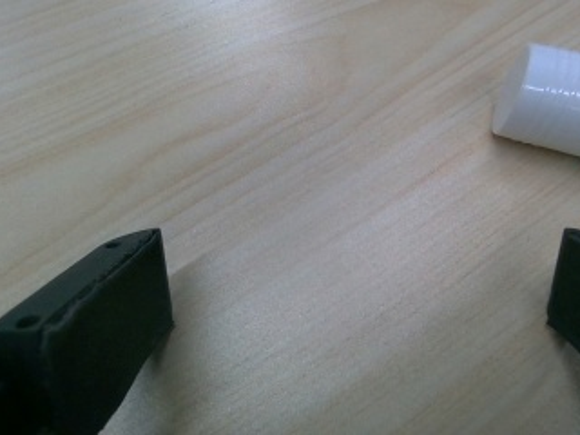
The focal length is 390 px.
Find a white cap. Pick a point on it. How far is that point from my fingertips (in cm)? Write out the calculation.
Where the fingertips would meet: pixel (352, 243), depth: about 11.4 cm
White cap: pixel (568, 87), depth: about 10.1 cm
Forward = object depth - fingertip depth = 10.1 - 11.4 = -1.3 cm
Right of the fingertips: about 5.5 cm
Down from the fingertips: about -4.1 cm
Distance = sqrt(forward^2 + right^2 + down^2) = sqrt((-1.3)^2 + 5.5^2 + (-4.1)^2) = 7.0 cm
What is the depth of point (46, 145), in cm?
12.3
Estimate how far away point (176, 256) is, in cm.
10.6
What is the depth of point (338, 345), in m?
0.096
